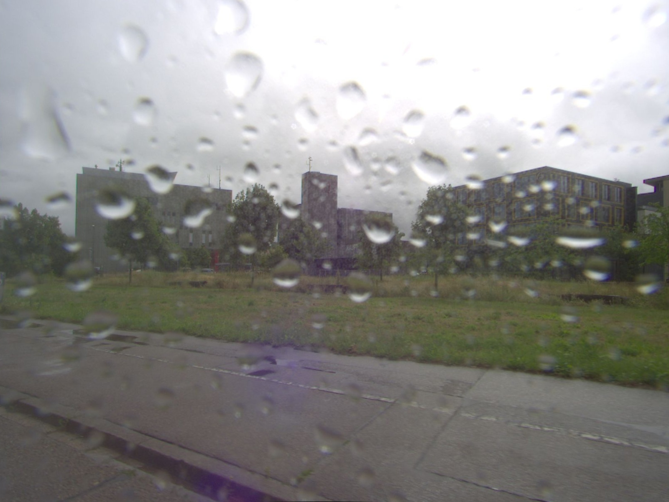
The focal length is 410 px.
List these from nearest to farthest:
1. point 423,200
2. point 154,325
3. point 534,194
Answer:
1. point 154,325
2. point 423,200
3. point 534,194

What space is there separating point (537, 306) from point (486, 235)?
54.1 meters

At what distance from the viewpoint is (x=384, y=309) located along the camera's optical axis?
14657mm

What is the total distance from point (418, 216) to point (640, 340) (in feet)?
43.5

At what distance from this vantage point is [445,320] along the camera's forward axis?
11.0m

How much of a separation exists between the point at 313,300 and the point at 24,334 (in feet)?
36.6

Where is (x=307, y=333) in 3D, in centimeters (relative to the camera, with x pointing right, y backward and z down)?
(-58, -854, 166)

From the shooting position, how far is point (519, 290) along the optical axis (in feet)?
74.4

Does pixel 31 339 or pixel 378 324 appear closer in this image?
pixel 31 339

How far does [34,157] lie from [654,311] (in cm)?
2184

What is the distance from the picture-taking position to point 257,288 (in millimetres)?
25888

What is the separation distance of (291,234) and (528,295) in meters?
44.1

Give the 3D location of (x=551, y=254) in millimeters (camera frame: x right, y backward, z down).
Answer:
(19924, -38576, 371)

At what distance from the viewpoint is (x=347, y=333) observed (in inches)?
332

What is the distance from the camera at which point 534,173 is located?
61.0 metres

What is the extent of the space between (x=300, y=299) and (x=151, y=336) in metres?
10.3

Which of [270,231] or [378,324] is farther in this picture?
[270,231]

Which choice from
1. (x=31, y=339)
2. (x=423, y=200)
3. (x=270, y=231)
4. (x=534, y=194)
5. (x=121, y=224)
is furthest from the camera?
(x=534, y=194)

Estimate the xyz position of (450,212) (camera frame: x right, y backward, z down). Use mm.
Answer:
(5673, -20339, -1789)

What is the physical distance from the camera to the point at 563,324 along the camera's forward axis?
10.7 metres

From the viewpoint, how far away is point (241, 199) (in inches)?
1028

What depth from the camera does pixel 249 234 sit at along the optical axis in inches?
1029

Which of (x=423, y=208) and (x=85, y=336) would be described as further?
(x=423, y=208)
